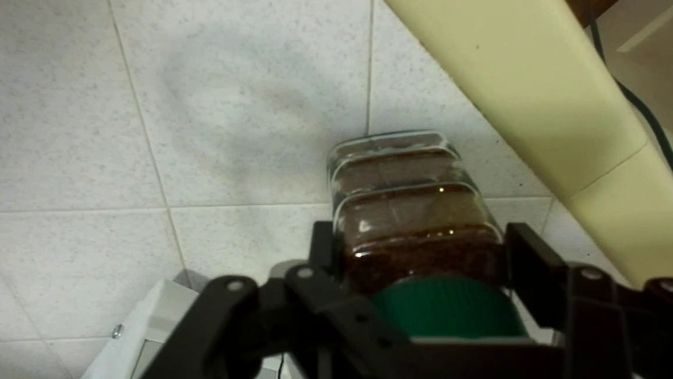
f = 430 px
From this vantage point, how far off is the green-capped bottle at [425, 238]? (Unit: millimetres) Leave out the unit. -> 144
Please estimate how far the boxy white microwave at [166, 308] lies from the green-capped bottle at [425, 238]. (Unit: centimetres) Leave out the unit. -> 14.6
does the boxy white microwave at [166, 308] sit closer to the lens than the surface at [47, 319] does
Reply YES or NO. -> YES
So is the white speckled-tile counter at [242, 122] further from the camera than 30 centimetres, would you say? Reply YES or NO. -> NO
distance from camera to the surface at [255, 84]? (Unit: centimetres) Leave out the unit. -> 19.5
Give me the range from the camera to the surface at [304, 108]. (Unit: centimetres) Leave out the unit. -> 20.3
